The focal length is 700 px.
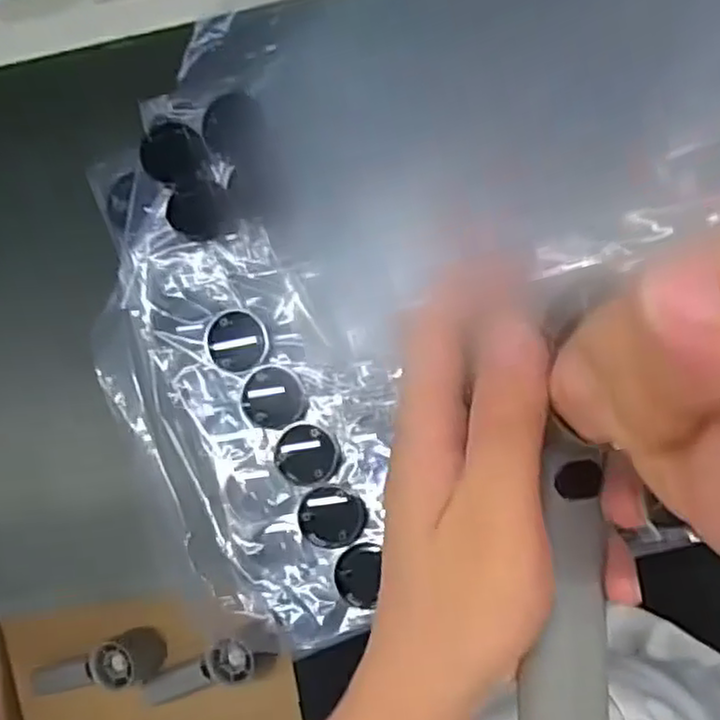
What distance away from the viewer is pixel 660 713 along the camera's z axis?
1.242 feet

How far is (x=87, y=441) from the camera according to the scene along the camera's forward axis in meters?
0.429

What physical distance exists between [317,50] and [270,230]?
9.7 cm

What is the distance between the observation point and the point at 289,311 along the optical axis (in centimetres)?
33.8

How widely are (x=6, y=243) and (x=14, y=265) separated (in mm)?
13

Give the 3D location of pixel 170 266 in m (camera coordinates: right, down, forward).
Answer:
(-0.091, -0.043, 0.346)

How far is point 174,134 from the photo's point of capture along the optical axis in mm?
350

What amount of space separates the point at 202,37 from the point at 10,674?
0.756m

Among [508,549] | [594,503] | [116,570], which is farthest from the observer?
[116,570]

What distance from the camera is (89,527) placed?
1.380ft

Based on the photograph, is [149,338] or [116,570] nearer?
[149,338]

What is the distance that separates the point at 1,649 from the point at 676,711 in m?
0.753

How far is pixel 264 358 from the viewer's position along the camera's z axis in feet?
1.094

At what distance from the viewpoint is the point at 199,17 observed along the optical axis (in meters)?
0.403

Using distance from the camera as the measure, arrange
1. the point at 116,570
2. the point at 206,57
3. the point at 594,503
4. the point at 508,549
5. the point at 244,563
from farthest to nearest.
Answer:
the point at 116,570
the point at 206,57
the point at 244,563
the point at 594,503
the point at 508,549

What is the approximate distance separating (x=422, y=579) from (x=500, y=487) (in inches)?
1.48

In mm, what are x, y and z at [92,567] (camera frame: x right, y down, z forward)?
(-163, 128, 415)

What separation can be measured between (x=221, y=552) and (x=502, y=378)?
18.1 cm

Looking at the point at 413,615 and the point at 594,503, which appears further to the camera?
the point at 594,503

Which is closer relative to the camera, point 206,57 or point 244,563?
point 244,563

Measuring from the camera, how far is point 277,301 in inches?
13.31

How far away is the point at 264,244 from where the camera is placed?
0.345 meters

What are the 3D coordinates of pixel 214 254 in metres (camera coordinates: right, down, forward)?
(-0.069, -0.048, 0.342)
